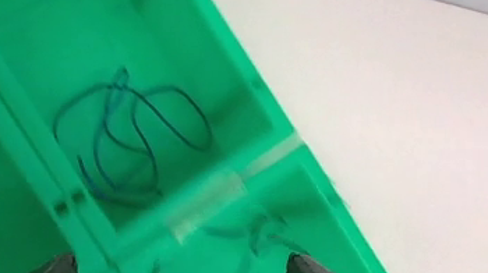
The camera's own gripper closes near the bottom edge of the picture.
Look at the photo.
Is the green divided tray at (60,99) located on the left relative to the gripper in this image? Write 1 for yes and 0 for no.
1
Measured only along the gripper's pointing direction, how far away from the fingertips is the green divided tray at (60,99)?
Approx. 18.0 centimeters.
